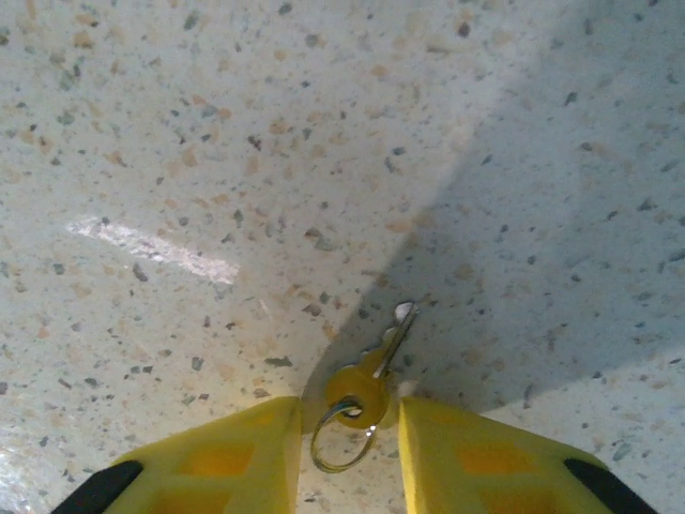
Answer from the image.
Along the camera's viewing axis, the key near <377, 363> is 9 centimetres out.
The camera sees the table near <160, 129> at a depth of 8 centimetres.
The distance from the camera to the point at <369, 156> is 8 centimetres.
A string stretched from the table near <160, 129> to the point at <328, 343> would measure 5 centimetres.
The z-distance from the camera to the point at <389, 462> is 10 centimetres.
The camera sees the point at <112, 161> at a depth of 8 centimetres.
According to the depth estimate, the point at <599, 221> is 8 centimetres from the camera.
